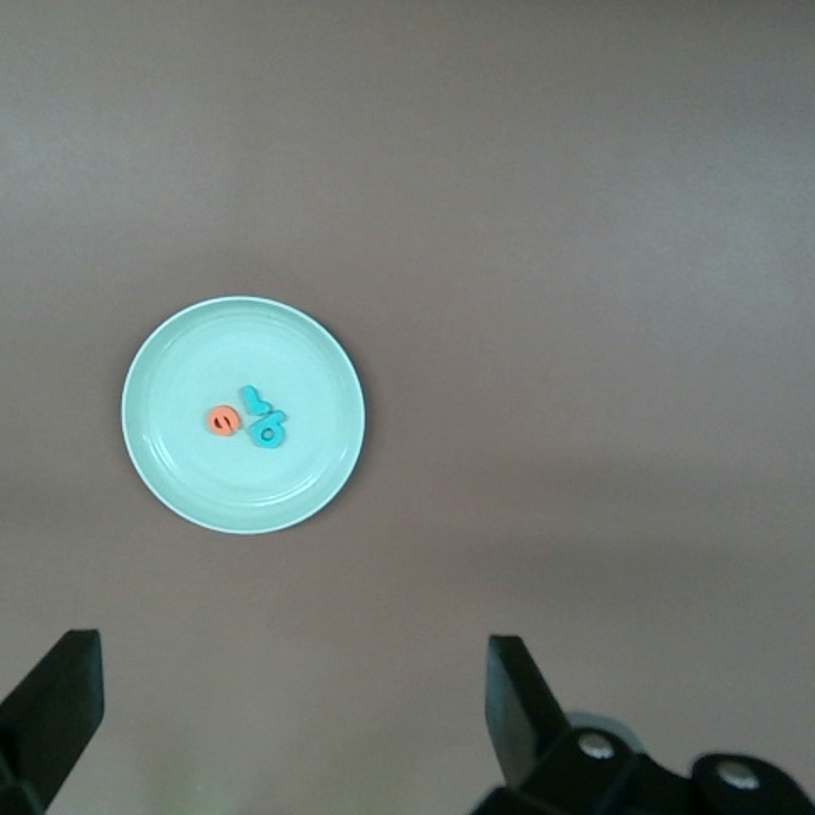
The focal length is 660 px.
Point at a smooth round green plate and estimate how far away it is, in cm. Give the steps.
Position in the image: (221, 347)
Opposite edges: (123, 415), (364, 415)
Apparent size = 364 - 123 = 241 px
True size ≈ 19.8 cm
Distance from the camera = focal length · true size / apparent size = 660 · 19.8 / 241 = 54.2 cm
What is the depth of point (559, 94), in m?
0.51
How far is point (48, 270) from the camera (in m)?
0.54
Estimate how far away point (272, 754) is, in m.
0.62
